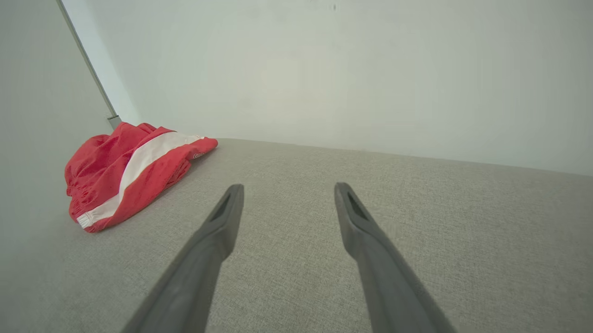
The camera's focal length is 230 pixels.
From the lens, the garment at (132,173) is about 341 mm away.
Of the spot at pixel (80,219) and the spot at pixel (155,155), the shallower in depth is the spot at pixel (80,219).
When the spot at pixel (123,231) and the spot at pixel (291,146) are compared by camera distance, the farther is the spot at pixel (291,146).
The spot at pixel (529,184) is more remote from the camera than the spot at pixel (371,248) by 181 mm.
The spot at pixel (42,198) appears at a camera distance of 789 mm.
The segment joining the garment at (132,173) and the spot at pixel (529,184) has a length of 535 mm.
